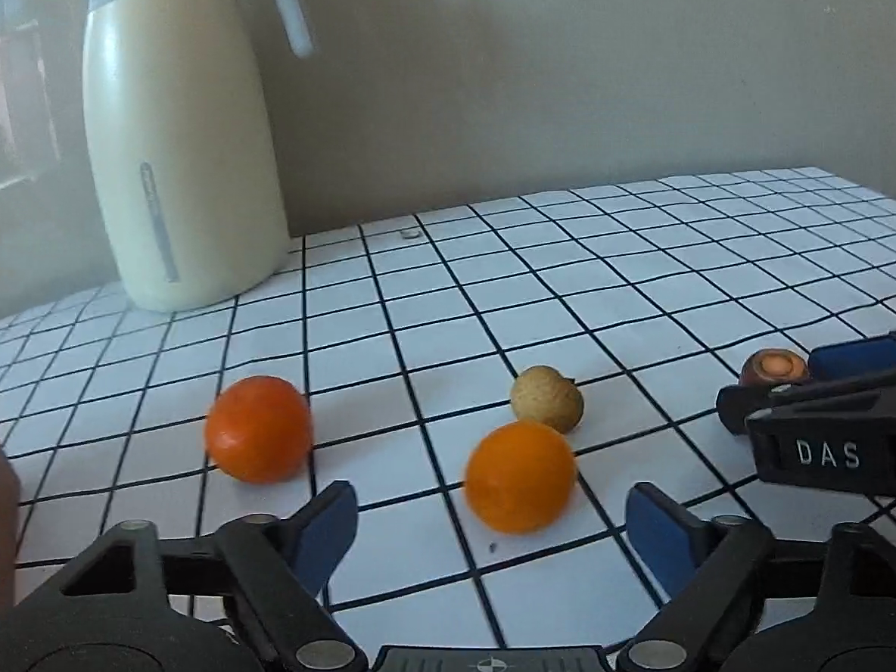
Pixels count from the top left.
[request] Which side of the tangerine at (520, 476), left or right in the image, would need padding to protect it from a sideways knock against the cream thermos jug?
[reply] Left
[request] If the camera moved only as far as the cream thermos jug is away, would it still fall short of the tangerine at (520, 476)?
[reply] No
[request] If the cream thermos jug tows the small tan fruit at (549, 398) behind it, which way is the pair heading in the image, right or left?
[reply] Left
